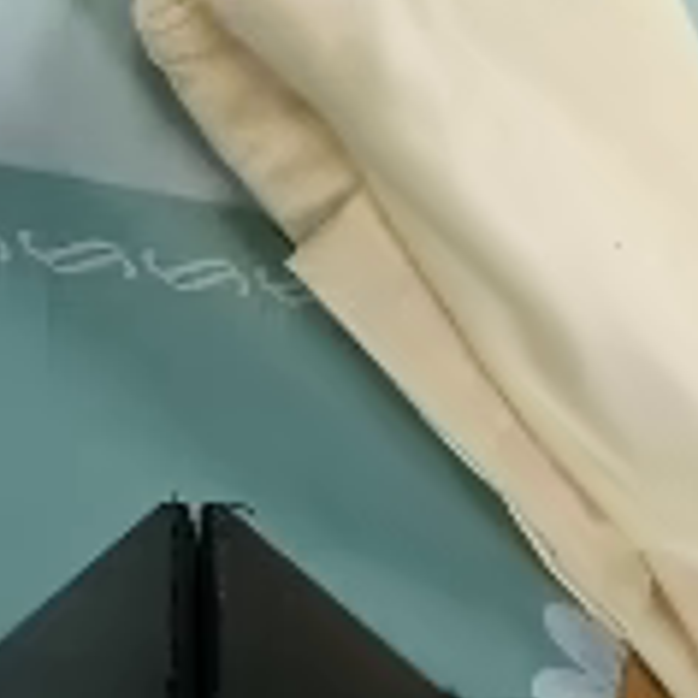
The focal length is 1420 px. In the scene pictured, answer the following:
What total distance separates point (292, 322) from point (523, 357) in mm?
64

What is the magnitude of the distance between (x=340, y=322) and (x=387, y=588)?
73mm

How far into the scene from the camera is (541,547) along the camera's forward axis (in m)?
0.423

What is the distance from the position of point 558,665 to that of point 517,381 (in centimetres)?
9.8

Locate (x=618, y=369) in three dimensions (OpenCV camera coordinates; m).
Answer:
(0.072, 0.006, 0.393)

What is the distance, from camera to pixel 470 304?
14.81 inches

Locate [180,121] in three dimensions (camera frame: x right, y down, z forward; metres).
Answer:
(-0.041, -0.056, 0.347)

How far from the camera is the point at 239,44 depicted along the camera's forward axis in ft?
1.119

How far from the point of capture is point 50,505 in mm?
319

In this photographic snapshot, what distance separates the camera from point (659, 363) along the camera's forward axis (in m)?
0.401

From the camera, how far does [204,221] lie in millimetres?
351

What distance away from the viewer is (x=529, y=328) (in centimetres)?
38.1

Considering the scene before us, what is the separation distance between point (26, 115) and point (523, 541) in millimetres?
198

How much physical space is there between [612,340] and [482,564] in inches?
2.97

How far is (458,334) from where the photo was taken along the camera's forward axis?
0.386 metres

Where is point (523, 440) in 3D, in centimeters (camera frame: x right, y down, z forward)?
(4.8, 2.6, 40.4)

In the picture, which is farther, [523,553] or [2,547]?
[523,553]

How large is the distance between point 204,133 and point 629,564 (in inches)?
7.25

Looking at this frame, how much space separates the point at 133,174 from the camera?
337 mm
